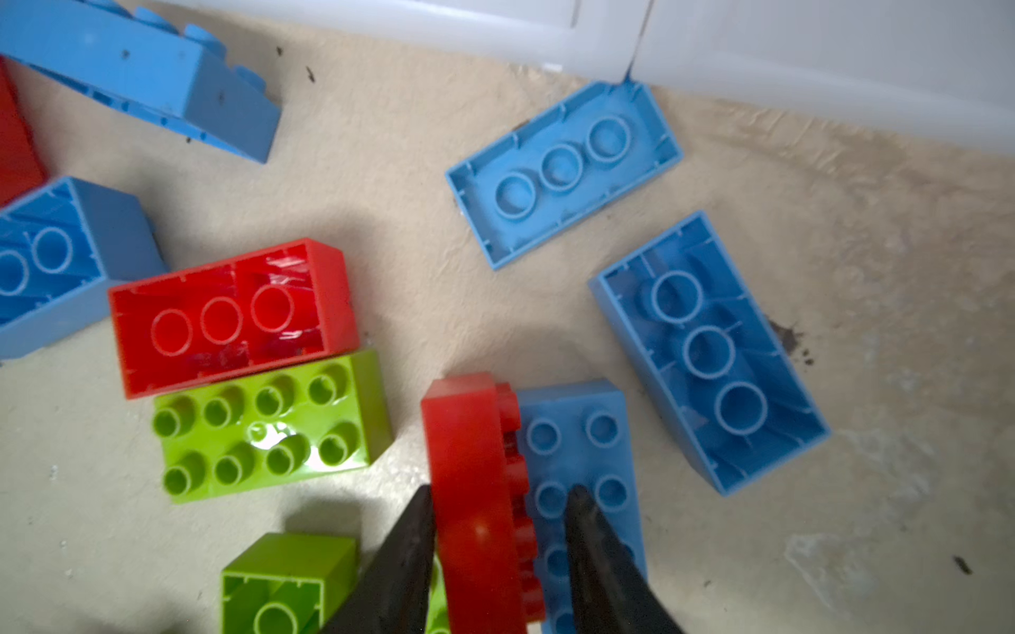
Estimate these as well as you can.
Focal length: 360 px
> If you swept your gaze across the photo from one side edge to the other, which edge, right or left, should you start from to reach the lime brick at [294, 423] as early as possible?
left
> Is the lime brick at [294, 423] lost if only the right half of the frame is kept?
yes
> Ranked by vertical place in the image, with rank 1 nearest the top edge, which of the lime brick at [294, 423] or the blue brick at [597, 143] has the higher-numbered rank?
the lime brick
